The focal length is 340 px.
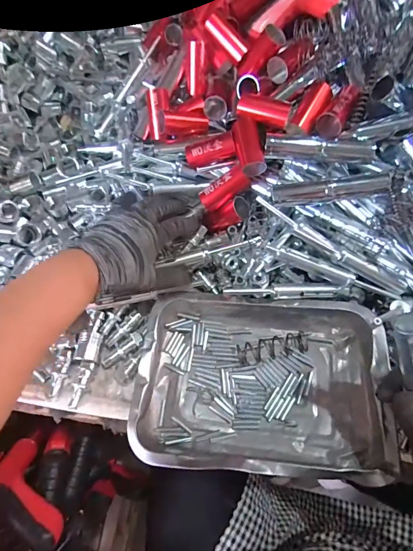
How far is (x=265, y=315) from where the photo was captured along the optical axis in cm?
41.3

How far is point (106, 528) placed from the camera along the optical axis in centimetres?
54.3

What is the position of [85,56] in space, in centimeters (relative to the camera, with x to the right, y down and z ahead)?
(-20.4, -36.9, 57.1)

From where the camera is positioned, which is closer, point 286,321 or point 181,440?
point 181,440

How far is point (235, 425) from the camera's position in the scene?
1.189 ft

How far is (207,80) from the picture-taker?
0.472 metres

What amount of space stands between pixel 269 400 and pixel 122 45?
24.83 inches

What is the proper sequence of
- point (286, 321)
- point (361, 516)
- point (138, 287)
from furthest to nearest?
point (361, 516)
point (286, 321)
point (138, 287)

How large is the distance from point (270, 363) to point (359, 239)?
17.3cm

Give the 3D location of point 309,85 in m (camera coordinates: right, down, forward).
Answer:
(0.125, -0.230, 0.409)

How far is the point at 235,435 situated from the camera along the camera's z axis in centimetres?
35.7

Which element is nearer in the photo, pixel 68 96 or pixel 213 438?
pixel 213 438

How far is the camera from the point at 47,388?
0.384 metres

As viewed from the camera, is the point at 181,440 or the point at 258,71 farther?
the point at 258,71

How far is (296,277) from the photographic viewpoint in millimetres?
403

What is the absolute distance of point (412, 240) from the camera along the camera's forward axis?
1.195ft

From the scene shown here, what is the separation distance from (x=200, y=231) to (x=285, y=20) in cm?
30.6

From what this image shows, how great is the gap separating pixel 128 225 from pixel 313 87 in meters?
0.278

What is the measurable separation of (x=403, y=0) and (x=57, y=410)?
24.57 inches

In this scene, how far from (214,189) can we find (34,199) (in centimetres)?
26.2

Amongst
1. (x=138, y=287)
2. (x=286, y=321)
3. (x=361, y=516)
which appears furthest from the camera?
(x=361, y=516)

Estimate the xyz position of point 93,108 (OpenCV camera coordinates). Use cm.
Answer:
(-17.4, -25.7, 52.0)

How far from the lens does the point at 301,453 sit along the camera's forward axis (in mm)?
339
